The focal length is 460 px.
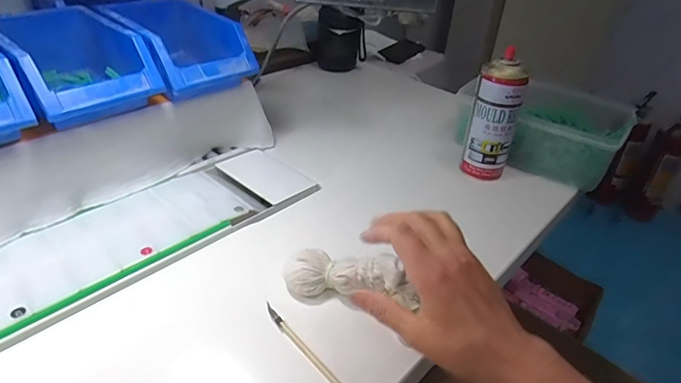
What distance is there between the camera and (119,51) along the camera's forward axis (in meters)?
0.568

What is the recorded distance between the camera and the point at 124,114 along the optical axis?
533mm

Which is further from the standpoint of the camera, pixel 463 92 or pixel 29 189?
pixel 463 92

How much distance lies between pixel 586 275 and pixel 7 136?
175.7 cm

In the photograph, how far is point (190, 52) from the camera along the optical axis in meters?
0.701

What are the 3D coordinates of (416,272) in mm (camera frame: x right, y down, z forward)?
(53, 56, 321)

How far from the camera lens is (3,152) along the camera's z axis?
46.8 centimetres

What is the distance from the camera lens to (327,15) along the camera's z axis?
960 mm

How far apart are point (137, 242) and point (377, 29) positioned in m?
1.033

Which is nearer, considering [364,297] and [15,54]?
[364,297]

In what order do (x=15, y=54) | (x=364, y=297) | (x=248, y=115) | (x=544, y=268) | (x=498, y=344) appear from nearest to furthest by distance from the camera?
(x=498, y=344)
(x=364, y=297)
(x=15, y=54)
(x=248, y=115)
(x=544, y=268)

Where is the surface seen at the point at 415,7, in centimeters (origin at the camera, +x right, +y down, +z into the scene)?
(10.6, -25.9, 63.6)

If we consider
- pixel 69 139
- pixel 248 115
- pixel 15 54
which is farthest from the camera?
pixel 248 115

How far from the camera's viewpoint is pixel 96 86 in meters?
0.497

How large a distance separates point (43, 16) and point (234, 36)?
0.226 metres

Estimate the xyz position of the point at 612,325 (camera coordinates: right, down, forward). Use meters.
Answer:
(0.972, 0.479, 1.622)

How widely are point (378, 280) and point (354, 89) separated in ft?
1.815

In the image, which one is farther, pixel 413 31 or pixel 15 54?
pixel 413 31

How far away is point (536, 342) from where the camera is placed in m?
0.308

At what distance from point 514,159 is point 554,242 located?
1104 mm

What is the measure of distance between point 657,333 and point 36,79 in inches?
73.09

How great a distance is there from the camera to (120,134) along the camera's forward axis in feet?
1.776

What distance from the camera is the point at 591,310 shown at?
4.530 feet
